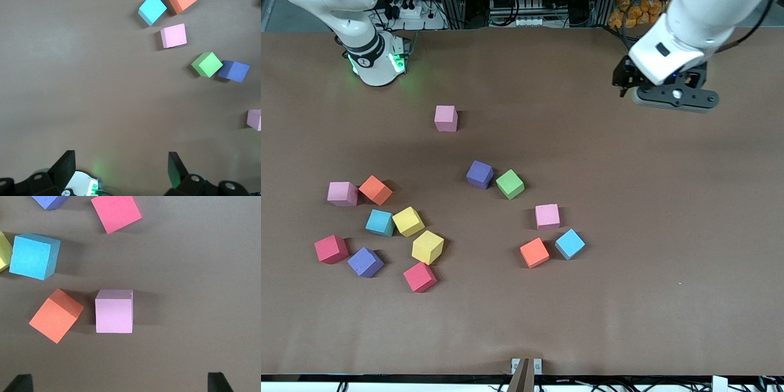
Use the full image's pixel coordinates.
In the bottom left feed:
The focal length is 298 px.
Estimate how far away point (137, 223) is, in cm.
51.5
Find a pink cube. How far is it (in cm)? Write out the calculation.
Pixel: (114, 311)
Opposite edges: (95, 311), (133, 311)
Size in the image = 133 - 95 = 38 px
Real size ≈ 6.1 cm
Depth = focal length × real size / size in the image = 298 × 6.1 / 38 = 47.8 cm
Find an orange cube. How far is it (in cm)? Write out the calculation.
Pixel: (56, 315)
Opposite edges: (43, 334), (70, 297)
Size in the image = √((70 - 43)² + (334 - 297)²) = 46 px
Real size ≈ 7.6 cm
Depth = focal length × real size / size in the image = 298 × 7.6 / 46 = 49.2 cm
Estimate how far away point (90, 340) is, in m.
0.564
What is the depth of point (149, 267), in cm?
53.1
